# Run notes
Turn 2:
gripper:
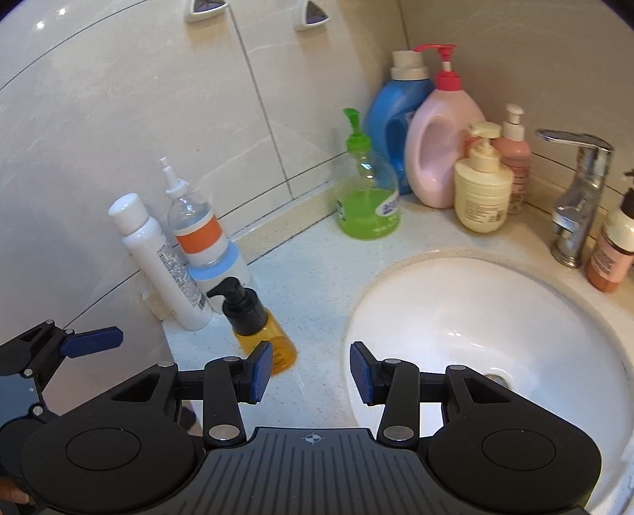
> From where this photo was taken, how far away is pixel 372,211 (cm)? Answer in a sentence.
Pixel 372,211 appears at a camera distance of 35.2cm.
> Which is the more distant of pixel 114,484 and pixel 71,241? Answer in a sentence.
Out of pixel 114,484 and pixel 71,241, the one further from the camera is pixel 71,241.
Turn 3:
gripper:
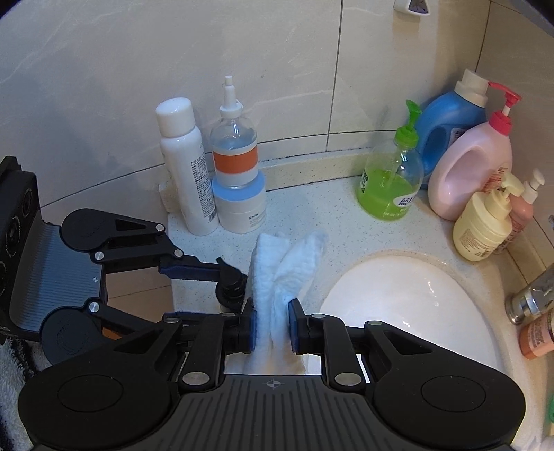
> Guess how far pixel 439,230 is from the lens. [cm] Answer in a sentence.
The range from the camera to pixel 439,230 is 34.0cm.
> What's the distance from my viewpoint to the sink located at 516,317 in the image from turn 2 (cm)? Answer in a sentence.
The z-distance from the camera to the sink located at 516,317 in the image from turn 2 is 32.9cm.
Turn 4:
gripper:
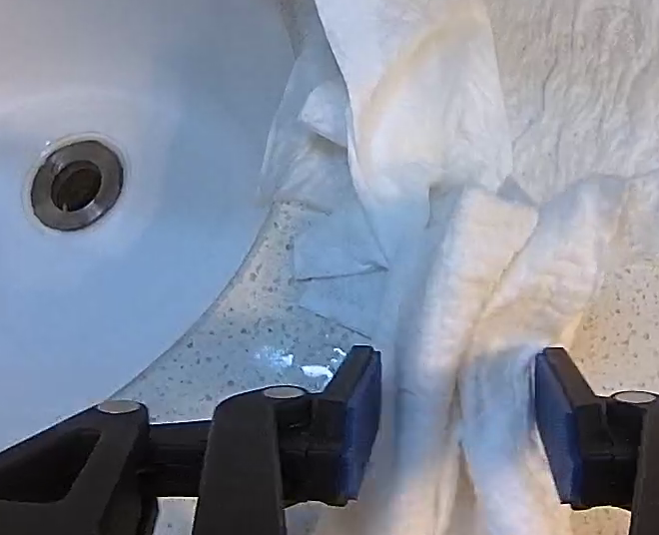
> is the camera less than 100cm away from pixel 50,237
yes
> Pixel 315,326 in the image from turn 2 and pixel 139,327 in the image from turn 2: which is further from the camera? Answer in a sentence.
Of pixel 315,326 in the image from turn 2 and pixel 139,327 in the image from turn 2, the camera is farther from pixel 139,327 in the image from turn 2.
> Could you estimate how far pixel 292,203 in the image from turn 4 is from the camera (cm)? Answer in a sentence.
From where the picture was taken, pixel 292,203 in the image from turn 4 is about 21.8cm away.
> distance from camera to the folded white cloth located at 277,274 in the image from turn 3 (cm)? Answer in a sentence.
From the lens, the folded white cloth located at 277,274 in the image from turn 3 is about 13.1cm away.
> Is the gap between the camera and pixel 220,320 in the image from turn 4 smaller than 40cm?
yes
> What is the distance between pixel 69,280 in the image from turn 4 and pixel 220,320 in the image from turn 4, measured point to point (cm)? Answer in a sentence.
Pixel 69,280 in the image from turn 4 and pixel 220,320 in the image from turn 4 sit about 22.3cm from each other.
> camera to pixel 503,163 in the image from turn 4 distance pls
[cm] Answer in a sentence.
The estimated depth of pixel 503,163 in the image from turn 4 from the camera is 20.9cm.
